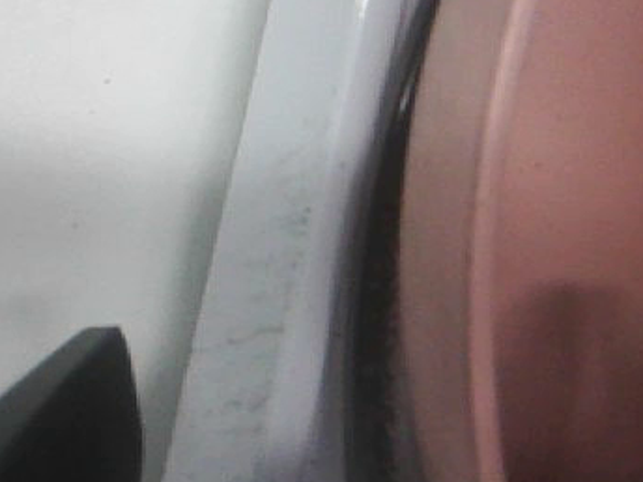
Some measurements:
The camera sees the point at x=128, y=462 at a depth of 11.8 centimetres.
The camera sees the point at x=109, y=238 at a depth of 15.5 centimetres.
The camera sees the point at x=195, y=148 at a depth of 15.8 centimetres.
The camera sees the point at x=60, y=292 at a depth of 15.3 centimetres.
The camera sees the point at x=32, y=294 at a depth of 15.0 centimetres.
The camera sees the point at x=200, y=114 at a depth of 15.8 centimetres.
